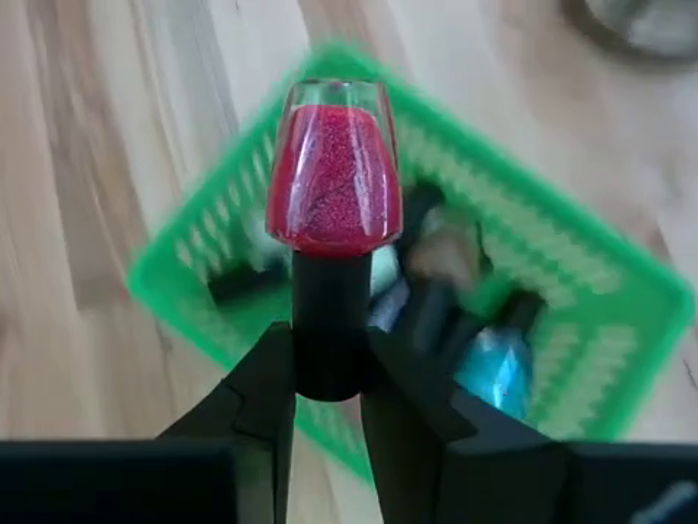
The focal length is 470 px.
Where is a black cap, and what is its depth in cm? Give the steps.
Location: (522, 307)
Edge pixels: (505, 303), (535, 322)
Span in pixels = sqrt((535 - 505)**2 + (322 - 303)**2) = 36 px
Physical span ~ 1.3 cm
Distance = focal length * physical span / span in pixels = 470 * 1.3 / 36 = 17.0 cm
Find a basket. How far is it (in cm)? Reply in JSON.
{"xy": [617, 320], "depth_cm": 16.3}
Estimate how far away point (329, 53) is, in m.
0.180
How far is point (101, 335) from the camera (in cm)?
20.0
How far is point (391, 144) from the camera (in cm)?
8.9
